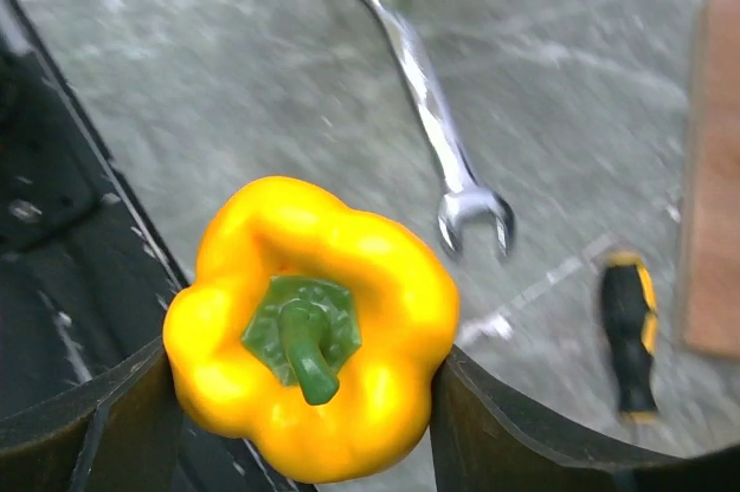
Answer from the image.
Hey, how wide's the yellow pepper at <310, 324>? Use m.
It's about 0.06 m across.

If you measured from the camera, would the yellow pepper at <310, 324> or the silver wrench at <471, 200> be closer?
The yellow pepper, I think.

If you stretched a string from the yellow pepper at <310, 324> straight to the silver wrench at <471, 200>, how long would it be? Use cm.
Around 20 cm.

